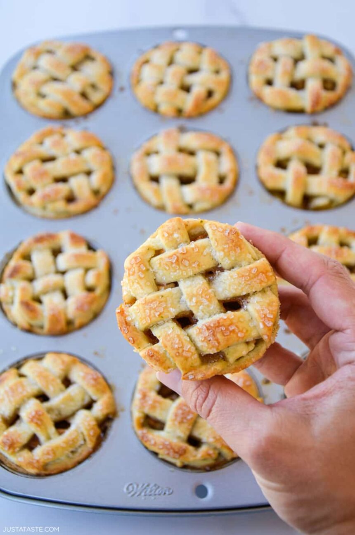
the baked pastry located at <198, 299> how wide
Approximately 72 mm
